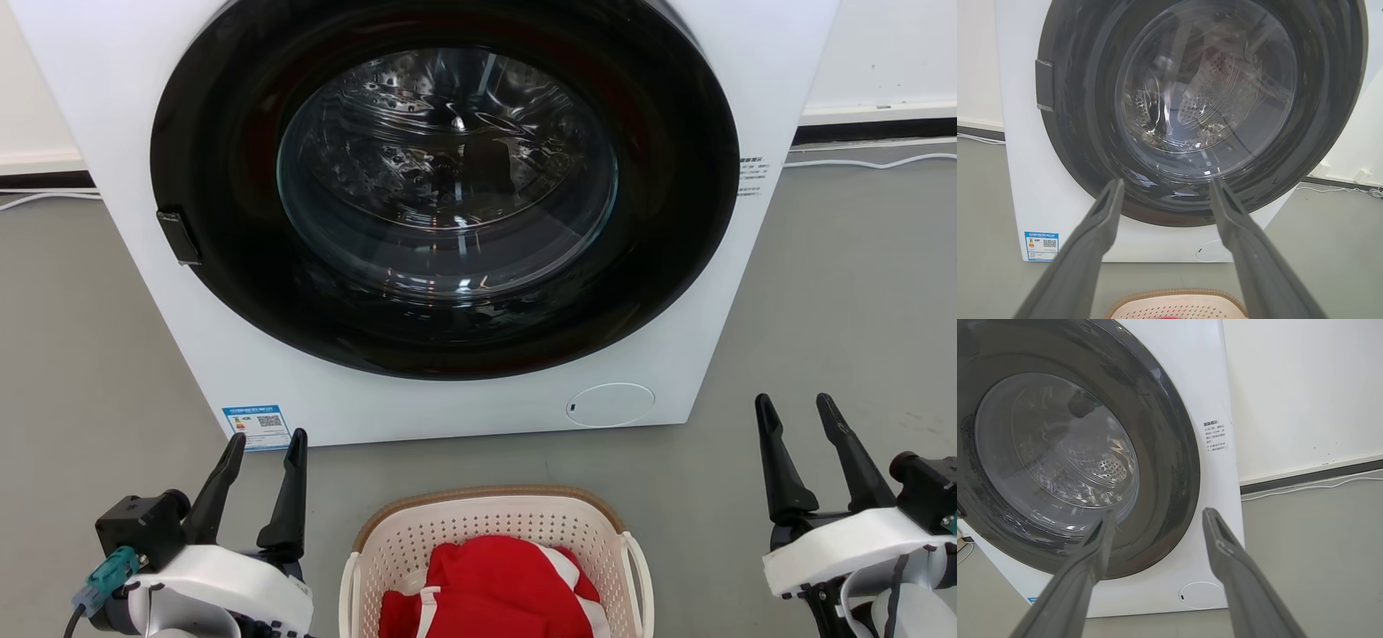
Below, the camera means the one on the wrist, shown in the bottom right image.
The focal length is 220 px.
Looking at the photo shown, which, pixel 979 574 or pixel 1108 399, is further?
pixel 979 574

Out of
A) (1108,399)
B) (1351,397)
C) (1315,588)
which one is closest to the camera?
(1108,399)

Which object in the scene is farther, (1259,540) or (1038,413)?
(1259,540)

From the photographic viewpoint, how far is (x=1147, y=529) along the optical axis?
15.29 inches

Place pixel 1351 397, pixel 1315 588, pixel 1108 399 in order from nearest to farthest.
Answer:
pixel 1108 399 < pixel 1315 588 < pixel 1351 397

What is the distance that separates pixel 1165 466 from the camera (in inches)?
12.88

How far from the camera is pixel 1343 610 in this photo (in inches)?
19.62

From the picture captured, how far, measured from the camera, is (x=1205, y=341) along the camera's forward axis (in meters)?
0.290

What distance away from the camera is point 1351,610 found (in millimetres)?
493

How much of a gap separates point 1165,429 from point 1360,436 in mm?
924

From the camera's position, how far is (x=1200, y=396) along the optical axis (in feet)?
1.037

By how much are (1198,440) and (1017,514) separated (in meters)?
0.405

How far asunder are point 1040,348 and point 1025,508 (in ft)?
1.039

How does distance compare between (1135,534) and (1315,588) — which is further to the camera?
(1315,588)

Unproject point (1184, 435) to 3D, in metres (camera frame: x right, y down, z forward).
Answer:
(0.019, -0.057, 0.301)

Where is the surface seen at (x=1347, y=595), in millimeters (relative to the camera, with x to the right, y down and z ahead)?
(435, 286, 527)

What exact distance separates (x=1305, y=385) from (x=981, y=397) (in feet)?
2.981

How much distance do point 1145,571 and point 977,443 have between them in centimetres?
41.4

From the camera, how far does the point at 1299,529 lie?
765 mm

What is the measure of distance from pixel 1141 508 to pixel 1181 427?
15.7 centimetres

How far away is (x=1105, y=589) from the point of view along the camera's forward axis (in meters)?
0.517

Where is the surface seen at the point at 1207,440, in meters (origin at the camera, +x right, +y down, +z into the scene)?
(0.056, -0.057, 0.342)

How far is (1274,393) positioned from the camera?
0.810m
